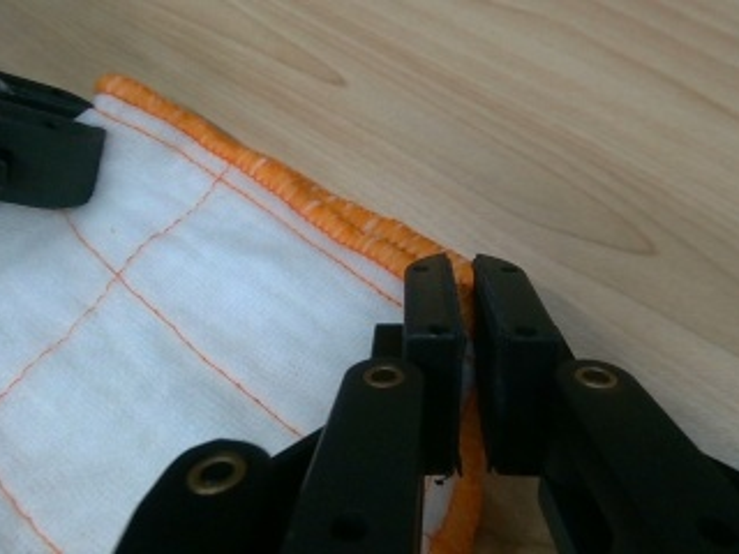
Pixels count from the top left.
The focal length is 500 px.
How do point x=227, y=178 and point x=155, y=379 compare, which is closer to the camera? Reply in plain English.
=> Weighing point x=227, y=178 against point x=155, y=379 for camera distance, the nearer is point x=155, y=379.
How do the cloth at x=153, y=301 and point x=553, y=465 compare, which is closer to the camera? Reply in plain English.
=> Weighing the cloth at x=153, y=301 against point x=553, y=465 for camera distance, the nearer is point x=553, y=465.
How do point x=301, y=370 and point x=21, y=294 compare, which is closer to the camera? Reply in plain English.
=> Weighing point x=301, y=370 against point x=21, y=294 for camera distance, the nearer is point x=301, y=370.
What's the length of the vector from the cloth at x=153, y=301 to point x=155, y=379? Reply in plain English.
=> The distance from the cloth at x=153, y=301 to point x=155, y=379 is 17 millimeters.
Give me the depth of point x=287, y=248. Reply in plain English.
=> Relative to the camera, point x=287, y=248 sits at a depth of 108 millimeters.
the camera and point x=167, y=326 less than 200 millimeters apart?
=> yes
